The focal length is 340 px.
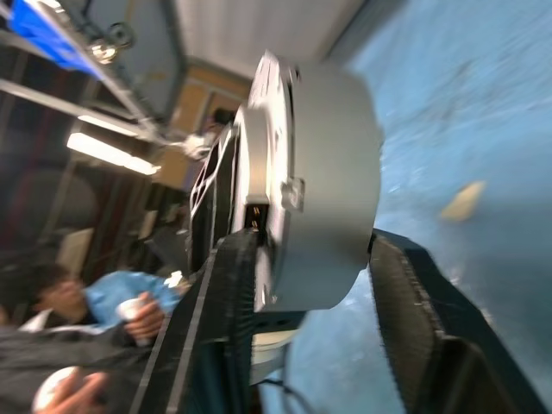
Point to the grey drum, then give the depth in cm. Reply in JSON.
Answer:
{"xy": [323, 198], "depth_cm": 8.4}

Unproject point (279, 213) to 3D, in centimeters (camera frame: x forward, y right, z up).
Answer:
(8.5, 0.2, -0.1)

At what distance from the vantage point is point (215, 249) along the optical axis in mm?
80

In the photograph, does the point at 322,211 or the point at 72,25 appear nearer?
the point at 322,211

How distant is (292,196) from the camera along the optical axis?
8.3cm

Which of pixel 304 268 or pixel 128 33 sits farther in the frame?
pixel 128 33

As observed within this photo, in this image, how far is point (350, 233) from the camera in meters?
0.09

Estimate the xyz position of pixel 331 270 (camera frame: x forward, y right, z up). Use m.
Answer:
(0.094, 0.016, -0.016)

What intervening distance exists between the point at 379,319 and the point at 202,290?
0.149 feet

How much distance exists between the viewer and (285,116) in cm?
8.7

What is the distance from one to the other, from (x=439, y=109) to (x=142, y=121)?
85.5cm

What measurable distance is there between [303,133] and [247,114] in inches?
1.13

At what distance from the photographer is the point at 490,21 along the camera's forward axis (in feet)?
0.83

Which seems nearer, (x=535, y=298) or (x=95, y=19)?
(x=535, y=298)

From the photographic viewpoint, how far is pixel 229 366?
6.3 cm

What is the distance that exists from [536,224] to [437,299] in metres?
0.13

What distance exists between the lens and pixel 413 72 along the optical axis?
35.1 cm

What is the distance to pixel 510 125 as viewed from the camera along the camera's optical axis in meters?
0.20
